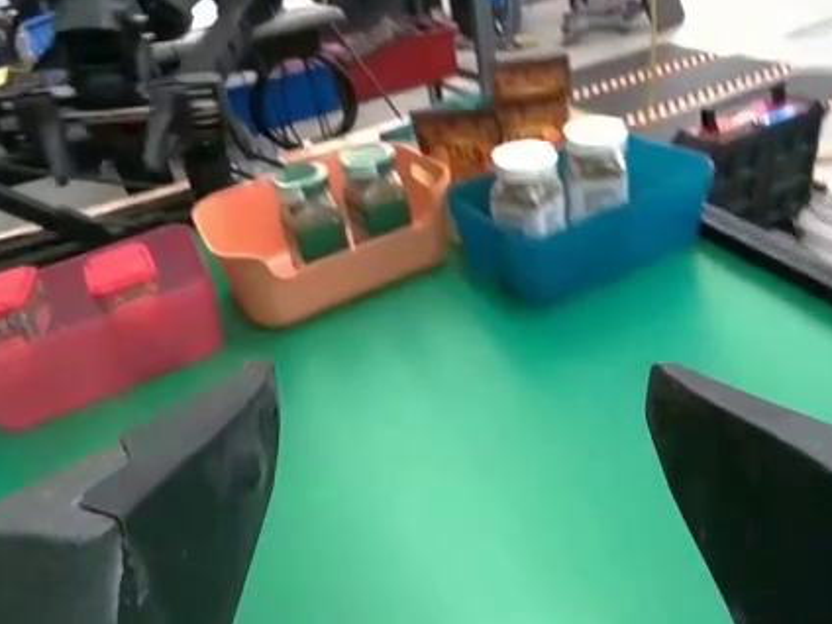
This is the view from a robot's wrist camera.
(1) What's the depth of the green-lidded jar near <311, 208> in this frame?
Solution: 19.2 inches, roughly.
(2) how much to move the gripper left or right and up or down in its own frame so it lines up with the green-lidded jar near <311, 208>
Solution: Move the gripper 3.4 inches to the left and 2.6 inches down.
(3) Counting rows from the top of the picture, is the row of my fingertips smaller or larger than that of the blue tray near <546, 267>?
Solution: The row number is larger for the fingertips.
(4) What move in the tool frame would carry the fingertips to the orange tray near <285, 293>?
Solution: The TCP reaches the orange tray near <285, 293> after a tool-frame translation of 4.1 inches to the left, 5.0 inches down and 14.1 inches forward.
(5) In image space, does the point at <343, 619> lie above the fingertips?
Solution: No.
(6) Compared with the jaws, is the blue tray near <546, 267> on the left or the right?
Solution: Easy: right.
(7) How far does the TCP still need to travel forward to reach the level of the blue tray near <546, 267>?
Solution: About 13.1 inches along the axis.
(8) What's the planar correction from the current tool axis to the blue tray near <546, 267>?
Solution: The alignment correction needed for the blue tray near <546, 267> in the end effector's frame is 3.5 inches to the right and 3.8 inches down.
